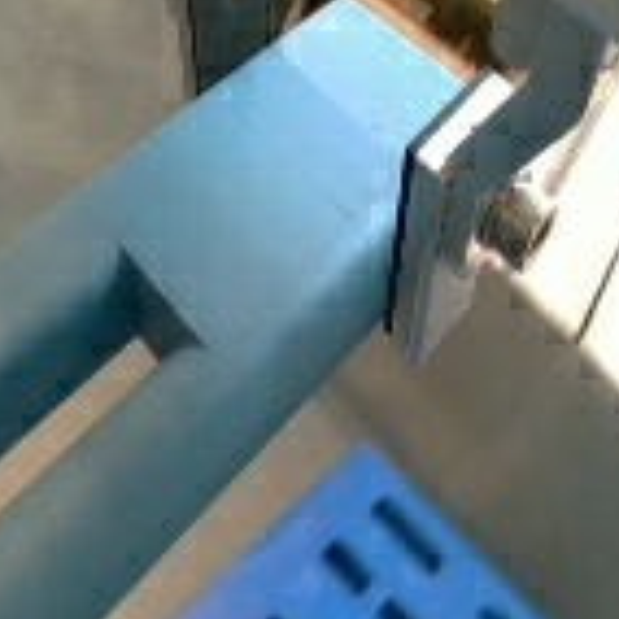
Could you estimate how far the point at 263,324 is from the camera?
11.0cm

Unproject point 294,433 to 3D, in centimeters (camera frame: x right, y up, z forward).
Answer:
(-1.2, -7.0, 50.5)

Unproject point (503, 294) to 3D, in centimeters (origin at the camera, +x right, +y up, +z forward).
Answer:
(15.4, 0.9, 54.8)

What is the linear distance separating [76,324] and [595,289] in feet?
1.805

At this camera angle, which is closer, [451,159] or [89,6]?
[451,159]

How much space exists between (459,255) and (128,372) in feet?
1.148

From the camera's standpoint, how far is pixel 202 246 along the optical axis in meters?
0.117

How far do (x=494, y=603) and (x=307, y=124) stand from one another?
12.13 inches

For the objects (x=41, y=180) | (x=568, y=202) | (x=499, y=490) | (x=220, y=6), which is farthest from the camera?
(x=568, y=202)

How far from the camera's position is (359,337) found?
12.3cm

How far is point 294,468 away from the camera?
0.468 meters

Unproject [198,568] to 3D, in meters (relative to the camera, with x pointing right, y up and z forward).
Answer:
(-0.057, -0.099, 0.341)

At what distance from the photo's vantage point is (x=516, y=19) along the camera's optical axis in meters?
0.101

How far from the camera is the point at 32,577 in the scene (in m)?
0.090

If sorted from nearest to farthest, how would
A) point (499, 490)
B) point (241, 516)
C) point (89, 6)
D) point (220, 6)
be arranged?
point (220, 6), point (241, 516), point (89, 6), point (499, 490)

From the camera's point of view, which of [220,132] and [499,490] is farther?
[499,490]

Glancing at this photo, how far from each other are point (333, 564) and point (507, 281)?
11.13 inches

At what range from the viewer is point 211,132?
0.433 ft

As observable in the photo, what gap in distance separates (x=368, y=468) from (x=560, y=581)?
0.619 ft

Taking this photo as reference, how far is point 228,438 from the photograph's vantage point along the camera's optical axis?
106mm

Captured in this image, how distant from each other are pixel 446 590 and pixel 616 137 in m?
0.370

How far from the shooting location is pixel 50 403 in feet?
0.371

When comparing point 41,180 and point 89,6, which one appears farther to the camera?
point 89,6
